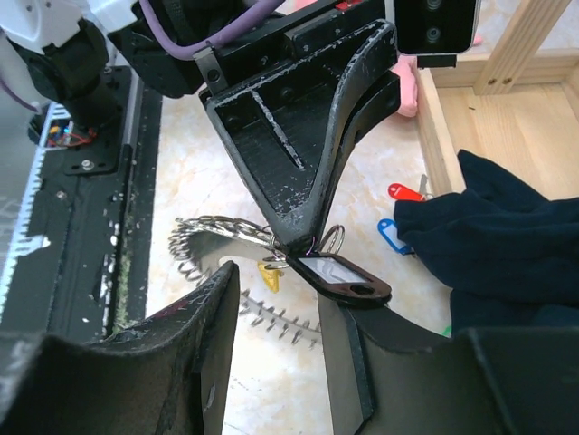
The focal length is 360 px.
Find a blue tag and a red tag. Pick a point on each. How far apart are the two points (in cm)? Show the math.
Blue tag: at (386, 226), depth ≈ 42.3 cm
Red tag: at (401, 192), depth ≈ 44.3 cm
Offset in the image plane ≈ 4.8 cm
Depth offset = 44.3 - 42.3 = 2.0 cm
Straight-line distance = sqrt(offset in the image plane^2 + depth offset^2) = sqrt(4.8^2 + 2.0^2) = 5.2 cm
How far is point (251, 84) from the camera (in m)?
0.17
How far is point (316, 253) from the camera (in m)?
0.14
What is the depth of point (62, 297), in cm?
39.4
